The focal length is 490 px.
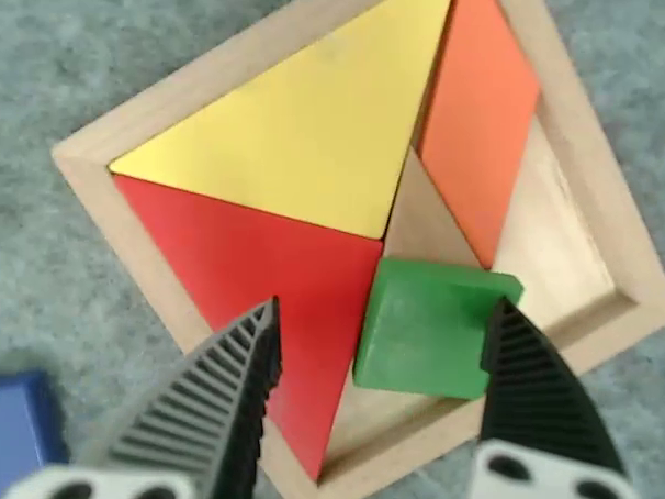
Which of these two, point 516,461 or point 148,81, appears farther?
point 148,81

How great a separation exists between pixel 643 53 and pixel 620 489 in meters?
0.112

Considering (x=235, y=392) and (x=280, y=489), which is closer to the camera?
(x=235, y=392)

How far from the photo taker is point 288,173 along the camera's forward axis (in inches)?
4.79

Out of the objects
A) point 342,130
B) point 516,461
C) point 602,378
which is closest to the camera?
point 516,461

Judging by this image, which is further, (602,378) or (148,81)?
(602,378)

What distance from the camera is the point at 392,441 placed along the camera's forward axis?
0.142 meters

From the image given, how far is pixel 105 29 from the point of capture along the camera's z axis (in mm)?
122

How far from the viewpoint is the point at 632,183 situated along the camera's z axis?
13.6 centimetres

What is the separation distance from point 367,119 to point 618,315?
89 mm

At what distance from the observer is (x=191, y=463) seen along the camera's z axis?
0.078 meters

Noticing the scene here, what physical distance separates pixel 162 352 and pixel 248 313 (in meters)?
0.037

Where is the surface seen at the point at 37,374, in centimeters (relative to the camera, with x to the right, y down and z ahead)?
(-7.8, 3.3, 13.2)

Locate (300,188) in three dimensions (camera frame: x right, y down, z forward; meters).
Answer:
(-0.008, -0.015, 0.122)

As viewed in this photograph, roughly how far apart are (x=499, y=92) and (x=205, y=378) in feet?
0.308

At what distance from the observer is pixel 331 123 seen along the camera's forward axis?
0.120m

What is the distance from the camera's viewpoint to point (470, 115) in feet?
0.397

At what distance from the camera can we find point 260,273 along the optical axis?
126 mm

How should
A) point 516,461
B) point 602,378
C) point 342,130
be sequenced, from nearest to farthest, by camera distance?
1. point 516,461
2. point 342,130
3. point 602,378

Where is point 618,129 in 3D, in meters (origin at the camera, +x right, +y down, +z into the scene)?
(0.076, -0.032, 0.133)

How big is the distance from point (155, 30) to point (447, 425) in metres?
0.130

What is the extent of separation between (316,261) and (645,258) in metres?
0.089

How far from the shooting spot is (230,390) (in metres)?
0.094
